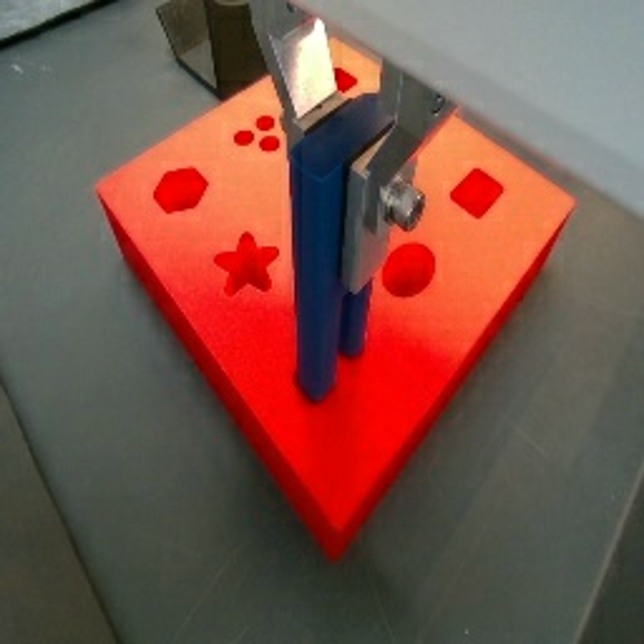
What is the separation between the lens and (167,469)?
0.23 m

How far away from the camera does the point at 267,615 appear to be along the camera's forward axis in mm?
192

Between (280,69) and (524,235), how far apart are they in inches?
7.44

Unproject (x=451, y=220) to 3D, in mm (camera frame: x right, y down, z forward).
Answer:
(87, -50, 248)

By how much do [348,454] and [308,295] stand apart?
0.212ft

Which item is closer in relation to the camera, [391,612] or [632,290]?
[391,612]

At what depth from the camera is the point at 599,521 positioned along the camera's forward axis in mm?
214

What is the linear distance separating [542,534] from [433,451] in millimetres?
63

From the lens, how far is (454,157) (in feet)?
0.91

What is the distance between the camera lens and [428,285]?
0.22 m

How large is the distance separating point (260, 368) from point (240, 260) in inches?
2.52

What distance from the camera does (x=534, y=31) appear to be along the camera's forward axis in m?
0.06

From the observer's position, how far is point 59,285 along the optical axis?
0.28 meters

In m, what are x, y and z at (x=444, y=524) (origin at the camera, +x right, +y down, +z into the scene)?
(0.070, 0.081, 0.212)

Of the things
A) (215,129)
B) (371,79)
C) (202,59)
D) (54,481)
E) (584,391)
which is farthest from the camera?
(202,59)

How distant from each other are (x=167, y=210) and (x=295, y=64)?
177 millimetres

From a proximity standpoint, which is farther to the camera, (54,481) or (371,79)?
(371,79)

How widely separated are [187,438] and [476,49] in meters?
0.21

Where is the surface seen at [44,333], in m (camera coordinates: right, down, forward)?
(-0.184, 0.004, 0.266)

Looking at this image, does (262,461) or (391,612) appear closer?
(391,612)

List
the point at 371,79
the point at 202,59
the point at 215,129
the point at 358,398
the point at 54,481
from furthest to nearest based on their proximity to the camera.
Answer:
the point at 202,59
the point at 371,79
the point at 215,129
the point at 54,481
the point at 358,398

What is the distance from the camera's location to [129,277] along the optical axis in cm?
28.8

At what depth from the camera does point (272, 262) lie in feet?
0.76
